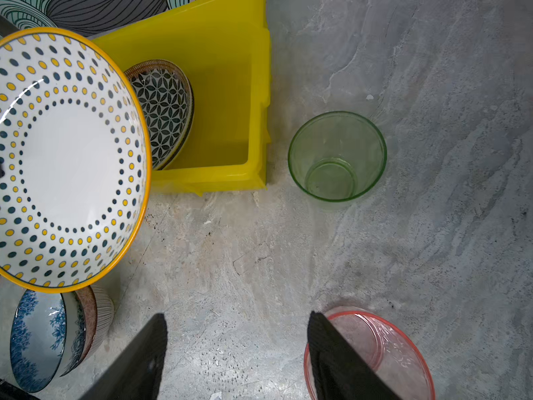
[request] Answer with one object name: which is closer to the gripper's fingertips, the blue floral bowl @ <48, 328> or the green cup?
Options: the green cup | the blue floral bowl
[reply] the green cup
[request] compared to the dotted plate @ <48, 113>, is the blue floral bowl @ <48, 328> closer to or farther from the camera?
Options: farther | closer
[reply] farther
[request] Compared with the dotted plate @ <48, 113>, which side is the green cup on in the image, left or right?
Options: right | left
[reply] right
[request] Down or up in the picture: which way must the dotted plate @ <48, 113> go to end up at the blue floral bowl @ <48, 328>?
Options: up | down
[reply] down
